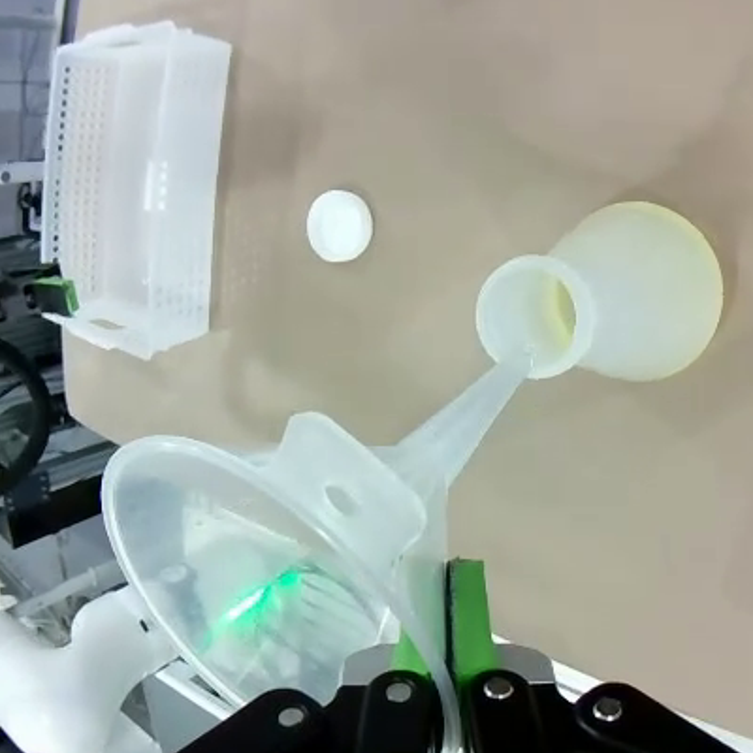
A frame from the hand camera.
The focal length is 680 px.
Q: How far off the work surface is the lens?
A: It's 40.5 centimeters up.
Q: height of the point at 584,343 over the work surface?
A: Its height is 16.6 centimeters.
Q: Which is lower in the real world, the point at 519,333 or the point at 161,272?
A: The point at 161,272 is lower.
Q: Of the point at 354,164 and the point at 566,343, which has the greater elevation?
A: The point at 566,343 is higher.
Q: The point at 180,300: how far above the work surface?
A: It's 3.6 centimeters up.
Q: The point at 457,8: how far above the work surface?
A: Its height is 0.0 centimeters.
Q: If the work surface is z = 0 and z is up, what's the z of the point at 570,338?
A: Its height is 16.1 centimeters.
